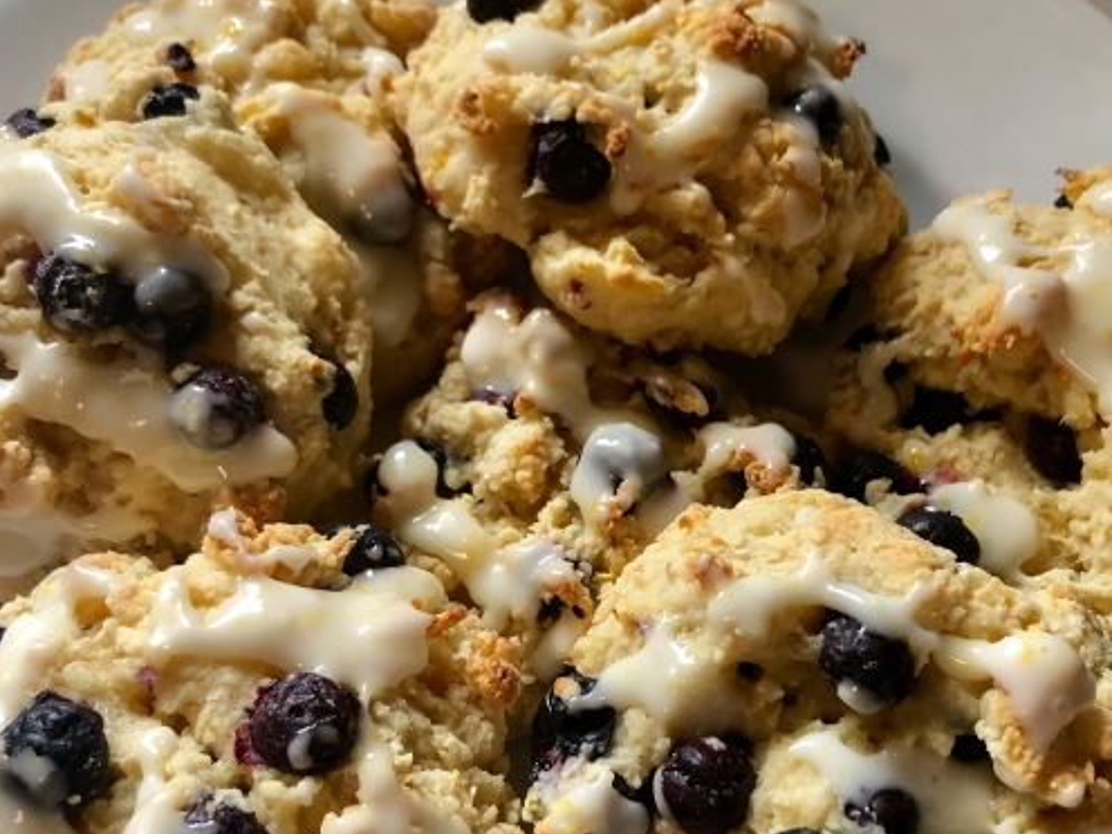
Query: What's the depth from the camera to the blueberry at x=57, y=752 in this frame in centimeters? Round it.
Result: 23 cm.
